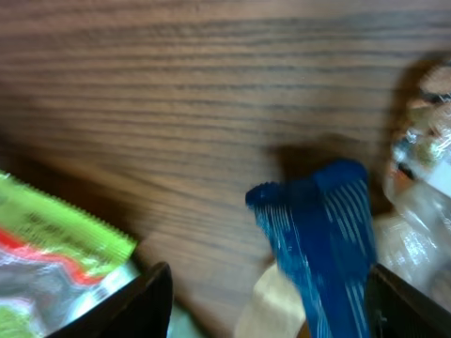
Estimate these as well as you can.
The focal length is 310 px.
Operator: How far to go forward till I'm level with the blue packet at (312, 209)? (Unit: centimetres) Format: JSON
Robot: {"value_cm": 4.6}
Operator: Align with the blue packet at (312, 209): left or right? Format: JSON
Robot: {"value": "right"}
